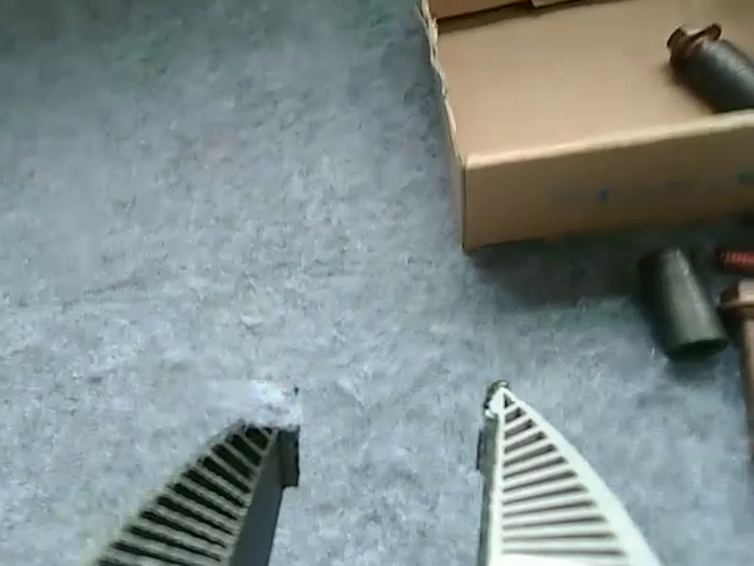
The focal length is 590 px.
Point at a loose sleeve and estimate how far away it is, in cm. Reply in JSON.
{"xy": [682, 304], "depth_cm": 18.8}
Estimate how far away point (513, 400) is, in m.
0.119
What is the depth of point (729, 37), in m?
0.249
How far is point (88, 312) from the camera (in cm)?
25.3
